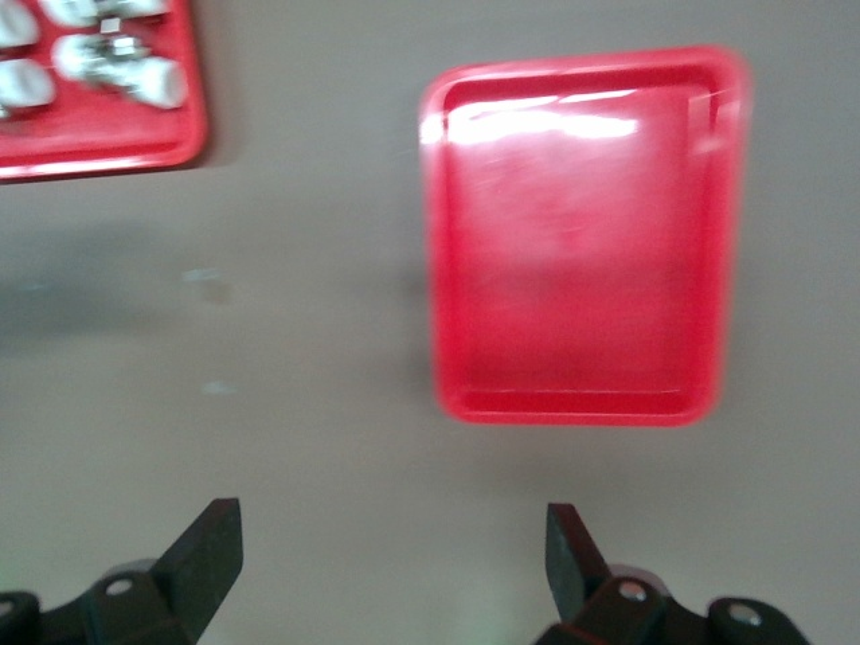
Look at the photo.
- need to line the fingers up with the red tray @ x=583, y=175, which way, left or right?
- Right.
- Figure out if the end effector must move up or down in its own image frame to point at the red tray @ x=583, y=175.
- Up.
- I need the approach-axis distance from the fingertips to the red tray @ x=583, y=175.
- 0.331 m.
